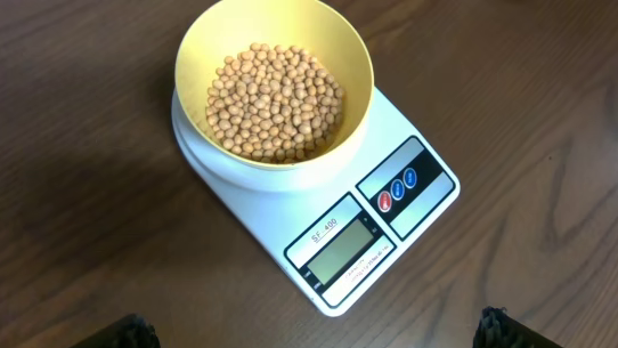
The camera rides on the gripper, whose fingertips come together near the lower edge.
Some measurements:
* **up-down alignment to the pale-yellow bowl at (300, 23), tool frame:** 7 centimetres up
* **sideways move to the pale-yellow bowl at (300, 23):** 1 centimetre to the left
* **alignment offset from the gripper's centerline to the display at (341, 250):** 2 centimetres to the right and 7 centimetres down
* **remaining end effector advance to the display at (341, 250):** 16 centimetres
